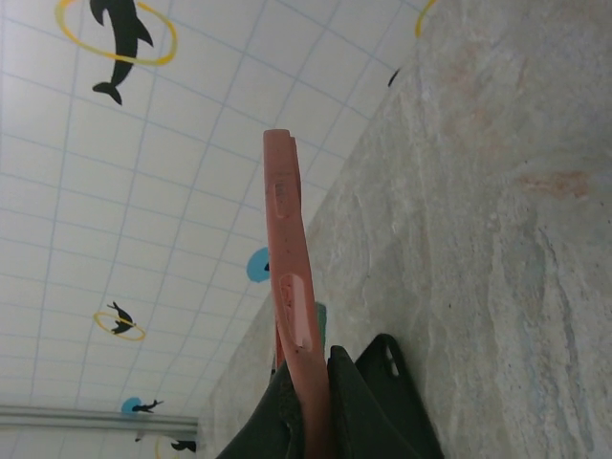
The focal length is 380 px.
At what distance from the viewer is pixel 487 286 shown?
283mm

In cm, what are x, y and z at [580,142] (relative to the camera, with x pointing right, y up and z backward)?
(18.1, 5.9, -24.6)

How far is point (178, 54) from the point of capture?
46.0 cm

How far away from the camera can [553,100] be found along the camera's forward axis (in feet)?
0.894

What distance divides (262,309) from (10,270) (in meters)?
0.427

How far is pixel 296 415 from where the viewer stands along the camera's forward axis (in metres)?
0.068

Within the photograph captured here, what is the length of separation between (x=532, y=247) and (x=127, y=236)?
570 mm

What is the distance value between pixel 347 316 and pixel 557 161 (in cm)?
27.3

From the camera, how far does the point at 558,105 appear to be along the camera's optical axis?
26.8 centimetres

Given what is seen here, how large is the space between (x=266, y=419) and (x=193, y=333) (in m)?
0.774

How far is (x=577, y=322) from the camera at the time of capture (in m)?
0.220

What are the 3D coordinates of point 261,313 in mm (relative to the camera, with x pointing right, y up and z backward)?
(-93, -160, -722)

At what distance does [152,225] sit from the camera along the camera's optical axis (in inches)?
23.69

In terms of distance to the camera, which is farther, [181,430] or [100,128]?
[181,430]

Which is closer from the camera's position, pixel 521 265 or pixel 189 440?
pixel 521 265

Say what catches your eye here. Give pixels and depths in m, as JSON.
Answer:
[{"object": "case", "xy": [291, 287], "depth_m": 0.091}]

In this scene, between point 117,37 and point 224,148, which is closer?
point 117,37

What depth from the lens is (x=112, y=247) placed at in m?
0.615
